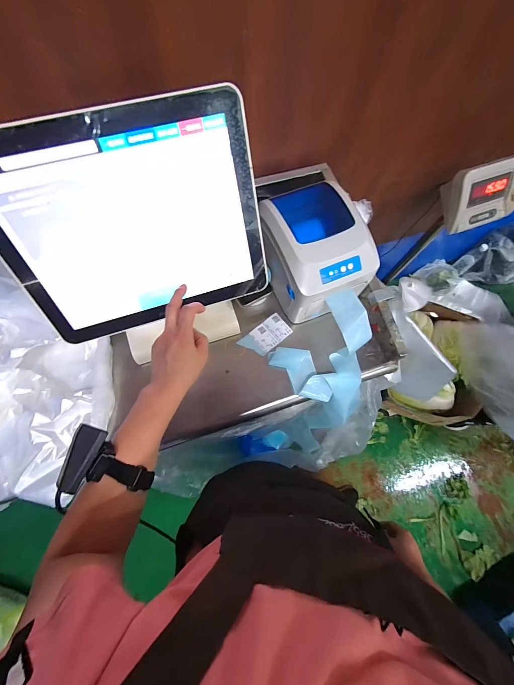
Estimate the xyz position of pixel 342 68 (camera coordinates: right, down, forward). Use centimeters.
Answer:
(15.4, -49.6, 51.2)

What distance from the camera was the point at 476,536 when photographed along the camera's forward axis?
46.59 inches

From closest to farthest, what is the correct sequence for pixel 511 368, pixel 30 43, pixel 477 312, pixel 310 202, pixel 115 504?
pixel 115 504, pixel 30 43, pixel 310 202, pixel 511 368, pixel 477 312

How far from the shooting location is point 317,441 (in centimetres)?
82.0

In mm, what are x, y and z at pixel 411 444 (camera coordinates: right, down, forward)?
(705, 466, 1295)

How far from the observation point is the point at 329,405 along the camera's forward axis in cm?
63.6

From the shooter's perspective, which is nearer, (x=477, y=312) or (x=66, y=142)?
(x=66, y=142)

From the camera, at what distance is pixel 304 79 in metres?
0.50

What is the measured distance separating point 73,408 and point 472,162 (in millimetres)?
1198

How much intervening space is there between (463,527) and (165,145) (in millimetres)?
1653

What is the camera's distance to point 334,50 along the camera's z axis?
48.3 cm

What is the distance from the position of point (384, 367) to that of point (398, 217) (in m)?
0.61

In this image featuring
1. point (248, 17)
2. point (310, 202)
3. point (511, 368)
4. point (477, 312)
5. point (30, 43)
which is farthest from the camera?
point (477, 312)

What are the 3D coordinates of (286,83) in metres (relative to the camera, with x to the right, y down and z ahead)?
(0.051, -0.450, 0.492)

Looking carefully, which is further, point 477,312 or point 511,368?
point 477,312

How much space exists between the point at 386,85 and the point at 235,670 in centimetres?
85.8

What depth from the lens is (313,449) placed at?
2.747 ft

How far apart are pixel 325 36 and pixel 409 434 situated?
138.8cm

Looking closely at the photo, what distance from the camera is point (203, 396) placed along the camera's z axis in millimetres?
676

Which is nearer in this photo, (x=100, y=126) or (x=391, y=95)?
(x=100, y=126)

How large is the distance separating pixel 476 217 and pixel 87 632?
42.89 inches

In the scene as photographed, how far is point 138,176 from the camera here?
14.41 inches

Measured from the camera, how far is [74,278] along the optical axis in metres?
0.41
